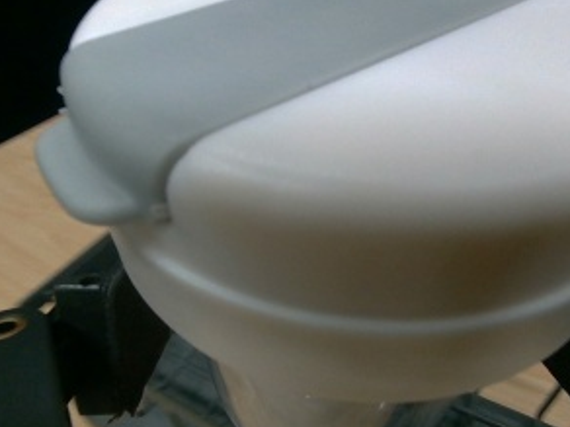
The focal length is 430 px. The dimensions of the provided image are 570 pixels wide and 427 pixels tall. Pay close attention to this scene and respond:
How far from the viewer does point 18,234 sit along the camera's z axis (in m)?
0.367

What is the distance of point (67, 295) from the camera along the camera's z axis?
0.224 feet

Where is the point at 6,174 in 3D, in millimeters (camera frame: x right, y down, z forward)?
(-285, -40, 439)

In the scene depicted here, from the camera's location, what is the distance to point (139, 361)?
78 millimetres

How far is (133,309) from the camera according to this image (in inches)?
2.97

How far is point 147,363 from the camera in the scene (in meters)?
0.080

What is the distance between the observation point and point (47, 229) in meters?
0.371

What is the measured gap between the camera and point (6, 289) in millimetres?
319

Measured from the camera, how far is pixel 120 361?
72mm

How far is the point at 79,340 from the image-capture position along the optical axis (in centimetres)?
7.0
